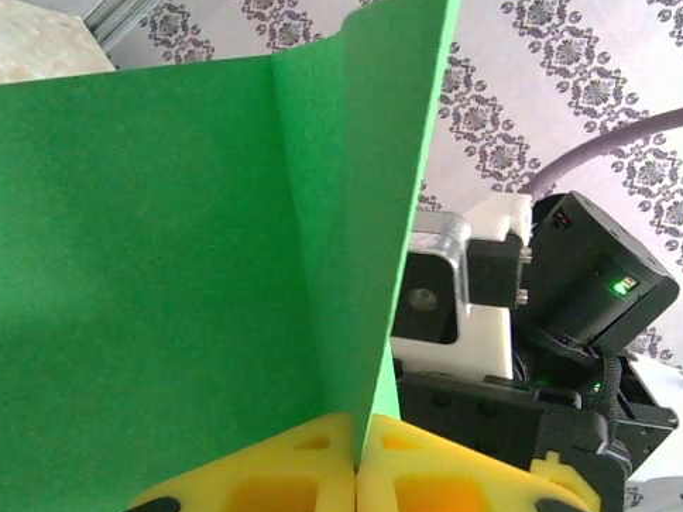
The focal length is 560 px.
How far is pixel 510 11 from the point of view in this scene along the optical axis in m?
0.663

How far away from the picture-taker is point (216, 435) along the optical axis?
11.8 centimetres

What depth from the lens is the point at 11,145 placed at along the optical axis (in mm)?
126

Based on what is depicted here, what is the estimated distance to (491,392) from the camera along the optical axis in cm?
19.6

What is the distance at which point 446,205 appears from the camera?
2.384 feet

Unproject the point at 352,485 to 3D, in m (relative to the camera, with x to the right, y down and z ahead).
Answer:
(0.001, 0.028, 0.069)

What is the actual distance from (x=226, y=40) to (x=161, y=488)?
779 millimetres

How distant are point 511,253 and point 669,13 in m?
0.621

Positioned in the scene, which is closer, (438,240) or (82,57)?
(438,240)

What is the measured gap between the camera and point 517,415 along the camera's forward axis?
0.186 metres

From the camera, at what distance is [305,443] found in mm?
80

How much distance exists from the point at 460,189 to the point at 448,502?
26.42 inches

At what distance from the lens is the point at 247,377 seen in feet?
0.400

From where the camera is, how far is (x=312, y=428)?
0.277 feet

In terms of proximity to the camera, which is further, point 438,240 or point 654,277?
point 654,277

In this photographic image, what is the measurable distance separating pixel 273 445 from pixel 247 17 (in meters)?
0.765

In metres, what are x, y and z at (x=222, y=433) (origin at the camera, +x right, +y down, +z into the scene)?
(-0.025, 0.038, 0.119)

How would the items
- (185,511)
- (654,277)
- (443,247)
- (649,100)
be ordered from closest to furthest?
1. (185,511)
2. (443,247)
3. (654,277)
4. (649,100)

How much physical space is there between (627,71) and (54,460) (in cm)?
71.5

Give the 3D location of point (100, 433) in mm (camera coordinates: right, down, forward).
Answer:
(-48, 35, 112)

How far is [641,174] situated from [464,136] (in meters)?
0.219

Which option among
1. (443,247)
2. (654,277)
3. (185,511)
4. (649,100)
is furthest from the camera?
(649,100)

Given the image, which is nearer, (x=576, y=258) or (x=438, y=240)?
(x=438, y=240)
